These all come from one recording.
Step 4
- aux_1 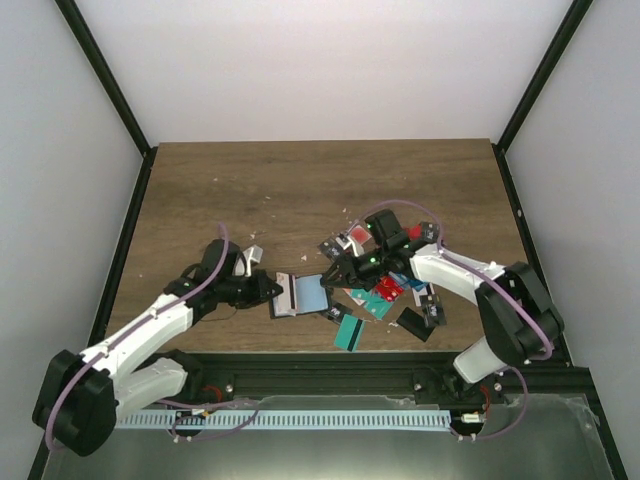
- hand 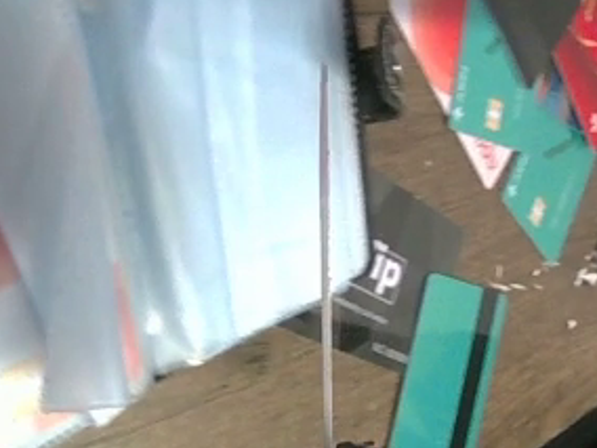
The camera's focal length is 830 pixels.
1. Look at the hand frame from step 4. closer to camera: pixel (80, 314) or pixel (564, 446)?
pixel (80, 314)
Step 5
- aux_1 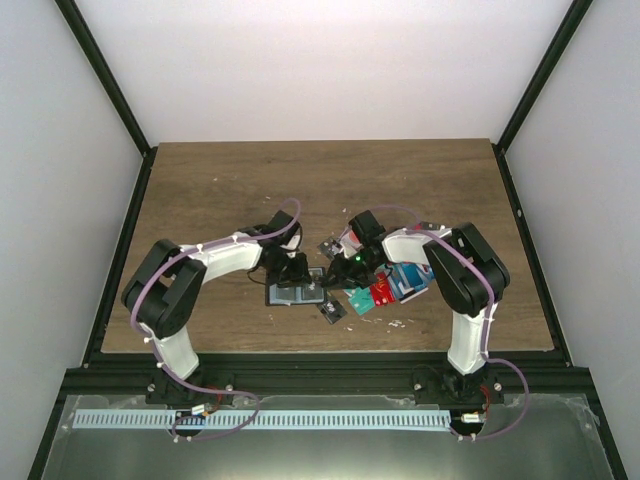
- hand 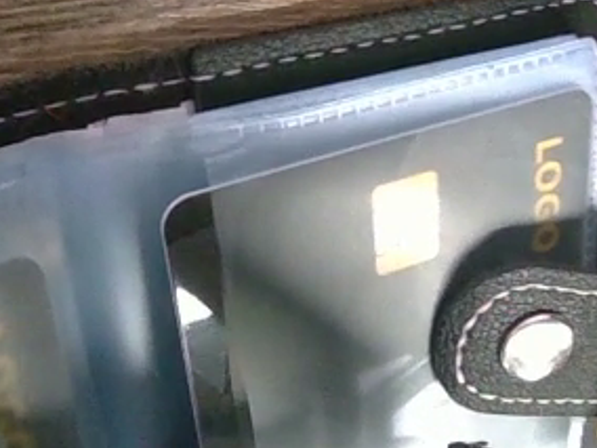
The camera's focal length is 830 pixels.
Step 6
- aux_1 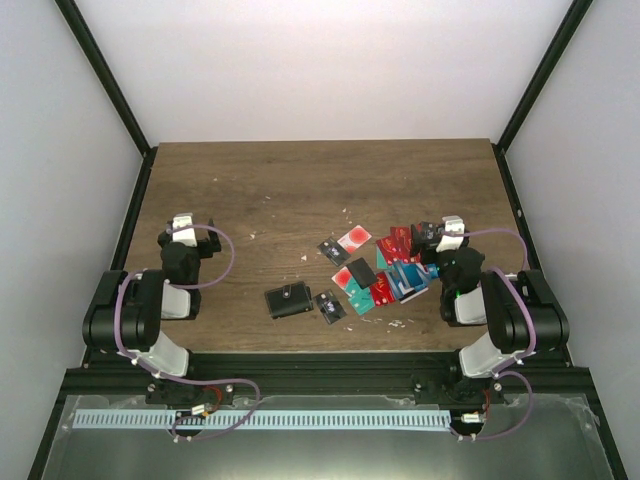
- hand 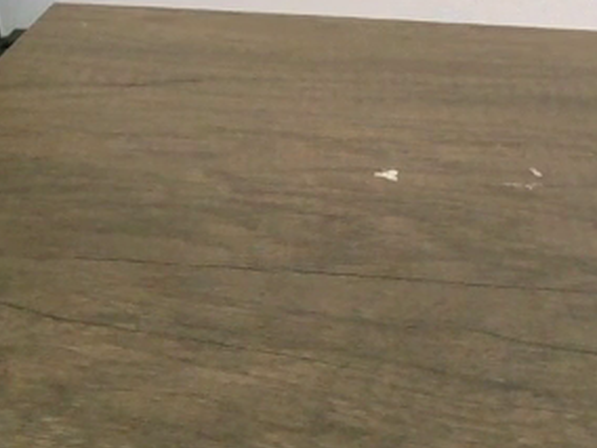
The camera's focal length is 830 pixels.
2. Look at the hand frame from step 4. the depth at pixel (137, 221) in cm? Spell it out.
eighteen centimetres
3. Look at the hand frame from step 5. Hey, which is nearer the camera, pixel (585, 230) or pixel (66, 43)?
pixel (66, 43)
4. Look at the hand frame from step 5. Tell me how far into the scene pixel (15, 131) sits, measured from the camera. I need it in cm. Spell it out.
eight centimetres
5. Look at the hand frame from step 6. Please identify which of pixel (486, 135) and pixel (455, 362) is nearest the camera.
pixel (455, 362)
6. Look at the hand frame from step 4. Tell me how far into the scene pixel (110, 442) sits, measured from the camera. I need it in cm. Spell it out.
nineteen centimetres
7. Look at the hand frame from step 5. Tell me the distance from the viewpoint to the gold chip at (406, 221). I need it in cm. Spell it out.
nine centimetres
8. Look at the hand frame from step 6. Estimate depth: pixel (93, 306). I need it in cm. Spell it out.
twenty-nine centimetres
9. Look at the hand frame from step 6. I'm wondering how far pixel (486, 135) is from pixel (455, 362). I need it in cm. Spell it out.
fourteen centimetres
